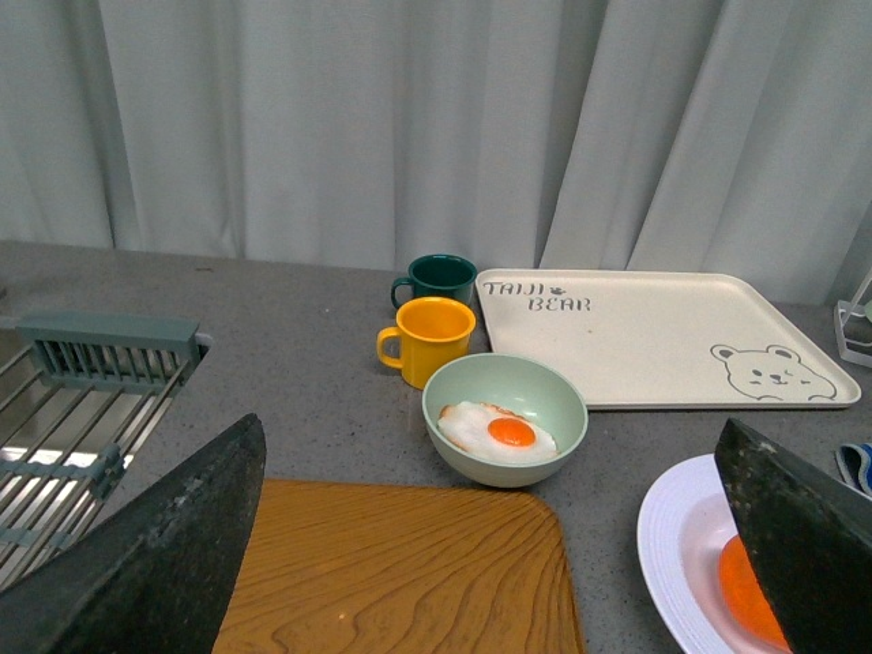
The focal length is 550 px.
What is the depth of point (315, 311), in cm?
67.0
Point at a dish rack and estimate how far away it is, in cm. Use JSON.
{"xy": [89, 382], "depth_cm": 62.4}
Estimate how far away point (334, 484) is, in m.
0.429
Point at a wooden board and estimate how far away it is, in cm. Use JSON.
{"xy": [356, 568], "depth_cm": 36.9}
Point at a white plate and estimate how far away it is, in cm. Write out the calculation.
Pixel: (641, 339)
Edge pixels: (491, 338), (814, 343)
Apparent size = sqrt((814 - 491)^2 + (343 - 338)^2) = 323 px
Real size: about 39.0 cm
Depth = focal length * real size / apparent size = 550 * 39.0 / 323 = 66.4 cm
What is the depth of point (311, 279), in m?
0.738
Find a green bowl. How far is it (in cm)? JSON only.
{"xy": [519, 384], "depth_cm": 50.6}
